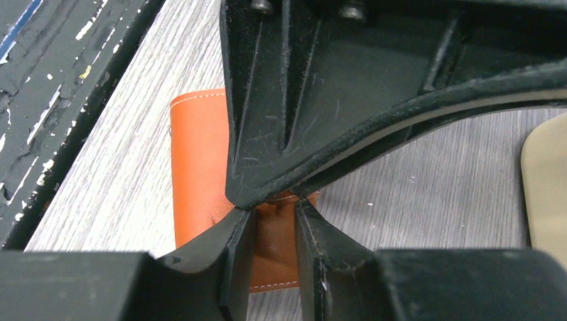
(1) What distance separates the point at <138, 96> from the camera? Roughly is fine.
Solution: 19 cm
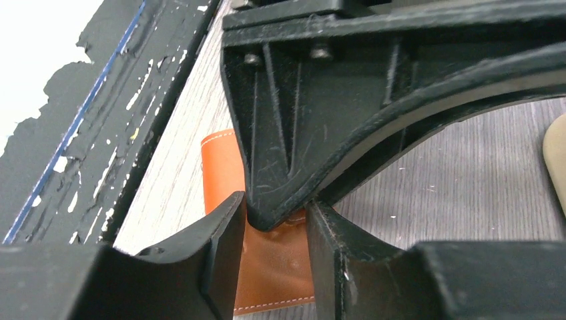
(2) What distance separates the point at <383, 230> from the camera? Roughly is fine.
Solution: 18 cm
